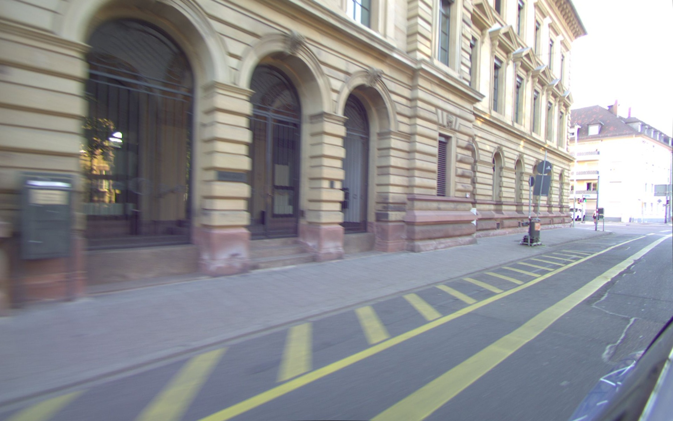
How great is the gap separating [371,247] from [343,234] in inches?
63.1

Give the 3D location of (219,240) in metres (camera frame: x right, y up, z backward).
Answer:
(-2.16, -0.63, -6.66)

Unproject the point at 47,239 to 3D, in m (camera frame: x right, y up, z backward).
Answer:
(-3.72, -0.42, -4.55)

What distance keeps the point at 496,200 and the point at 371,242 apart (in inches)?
403

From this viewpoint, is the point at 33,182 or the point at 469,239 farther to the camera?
the point at 469,239

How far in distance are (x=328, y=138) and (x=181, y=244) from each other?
4154 mm

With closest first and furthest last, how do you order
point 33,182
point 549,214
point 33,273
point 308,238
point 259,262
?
point 33,182, point 33,273, point 259,262, point 308,238, point 549,214

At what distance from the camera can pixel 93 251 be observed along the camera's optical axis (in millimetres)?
5785

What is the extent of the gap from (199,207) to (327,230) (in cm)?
311

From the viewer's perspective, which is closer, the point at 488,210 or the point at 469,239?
the point at 469,239

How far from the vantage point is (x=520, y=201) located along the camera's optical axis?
2137 centimetres

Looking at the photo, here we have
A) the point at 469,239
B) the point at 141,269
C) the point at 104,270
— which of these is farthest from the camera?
the point at 469,239

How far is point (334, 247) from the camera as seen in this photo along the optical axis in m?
8.86

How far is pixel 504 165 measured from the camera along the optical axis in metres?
18.9

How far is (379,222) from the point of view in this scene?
426 inches

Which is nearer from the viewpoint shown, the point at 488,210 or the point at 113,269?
the point at 113,269

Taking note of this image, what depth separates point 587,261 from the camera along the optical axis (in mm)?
10179

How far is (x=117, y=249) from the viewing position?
604 cm

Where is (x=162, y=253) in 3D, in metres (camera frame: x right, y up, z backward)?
(-3.11, -0.83, -6.37)

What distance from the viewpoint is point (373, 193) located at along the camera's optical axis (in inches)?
430

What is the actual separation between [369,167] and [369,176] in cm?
29

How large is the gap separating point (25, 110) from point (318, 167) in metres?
5.50

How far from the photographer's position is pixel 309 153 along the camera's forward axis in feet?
29.1
